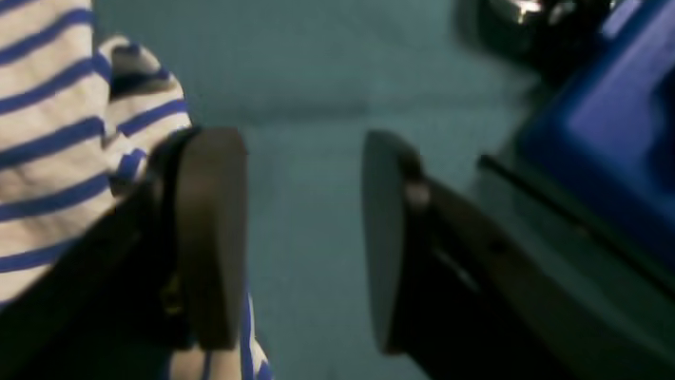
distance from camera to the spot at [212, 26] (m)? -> about 0.198 m
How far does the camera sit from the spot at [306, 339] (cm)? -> about 19.9 cm
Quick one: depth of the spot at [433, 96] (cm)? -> about 20.8 cm
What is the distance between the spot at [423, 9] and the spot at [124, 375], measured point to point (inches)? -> about 7.0 in
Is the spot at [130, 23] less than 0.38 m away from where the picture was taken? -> yes
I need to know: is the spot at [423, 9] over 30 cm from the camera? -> no
